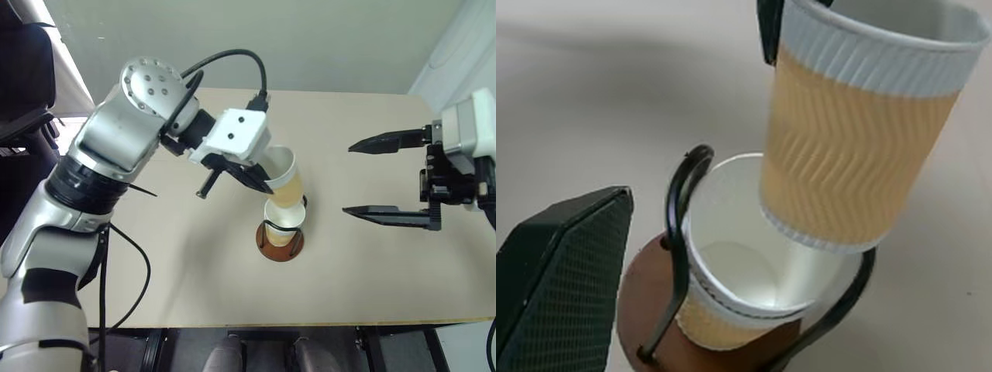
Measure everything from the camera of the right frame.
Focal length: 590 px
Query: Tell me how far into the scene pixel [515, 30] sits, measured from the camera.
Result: About 39.6 cm
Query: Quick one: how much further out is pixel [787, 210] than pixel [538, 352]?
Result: About 14.4 cm
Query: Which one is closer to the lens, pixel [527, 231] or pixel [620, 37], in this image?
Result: Pixel [527, 231]
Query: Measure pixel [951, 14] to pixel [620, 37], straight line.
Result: About 27.9 cm
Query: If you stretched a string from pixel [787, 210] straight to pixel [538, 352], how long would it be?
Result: About 15.0 cm
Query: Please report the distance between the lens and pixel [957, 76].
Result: About 17.0 cm
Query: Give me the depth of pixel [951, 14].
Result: About 18.8 cm
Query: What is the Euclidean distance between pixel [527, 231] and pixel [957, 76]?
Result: About 13.5 cm
